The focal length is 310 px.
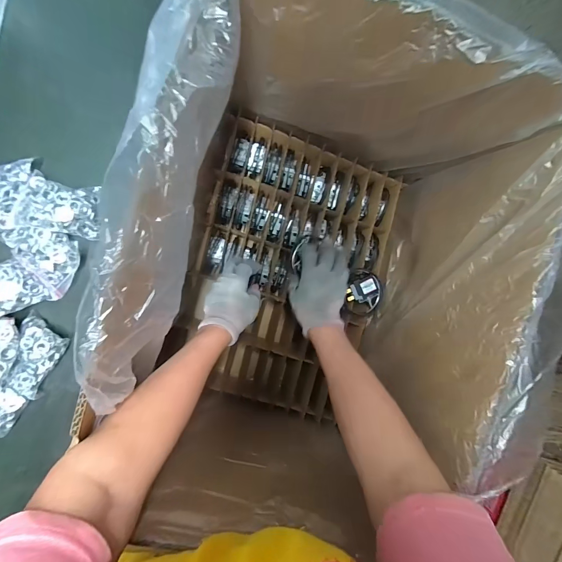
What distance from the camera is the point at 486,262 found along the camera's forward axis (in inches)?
13.48

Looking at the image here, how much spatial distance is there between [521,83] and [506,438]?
34.0 centimetres

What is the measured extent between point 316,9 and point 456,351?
37.5cm

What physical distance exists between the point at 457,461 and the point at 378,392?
0.318 ft

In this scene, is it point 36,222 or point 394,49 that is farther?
point 36,222

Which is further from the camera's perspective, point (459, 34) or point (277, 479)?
point (277, 479)

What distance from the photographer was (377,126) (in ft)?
1.346

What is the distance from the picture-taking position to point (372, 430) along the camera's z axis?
313mm

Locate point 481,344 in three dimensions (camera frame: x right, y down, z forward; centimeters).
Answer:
(21.2, 6.7, 32.5)

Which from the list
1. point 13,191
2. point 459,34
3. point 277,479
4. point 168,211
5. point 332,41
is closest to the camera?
point 168,211

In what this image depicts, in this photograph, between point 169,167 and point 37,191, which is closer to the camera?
point 169,167

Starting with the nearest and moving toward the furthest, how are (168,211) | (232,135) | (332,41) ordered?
(168,211)
(332,41)
(232,135)

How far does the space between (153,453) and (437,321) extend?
0.351m

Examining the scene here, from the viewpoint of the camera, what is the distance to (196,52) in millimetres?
231

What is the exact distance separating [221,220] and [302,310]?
225 millimetres

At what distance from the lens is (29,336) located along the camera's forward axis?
346mm

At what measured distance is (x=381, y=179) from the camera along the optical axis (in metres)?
0.560

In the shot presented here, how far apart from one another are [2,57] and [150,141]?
0.999 feet

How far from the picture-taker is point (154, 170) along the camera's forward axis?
207mm

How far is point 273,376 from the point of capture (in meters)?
0.617

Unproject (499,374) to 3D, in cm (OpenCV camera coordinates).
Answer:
(21.3, 9.2, 30.0)

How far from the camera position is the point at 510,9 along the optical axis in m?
1.284

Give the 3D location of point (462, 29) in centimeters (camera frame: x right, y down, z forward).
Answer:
(15.2, -21.1, 25.7)
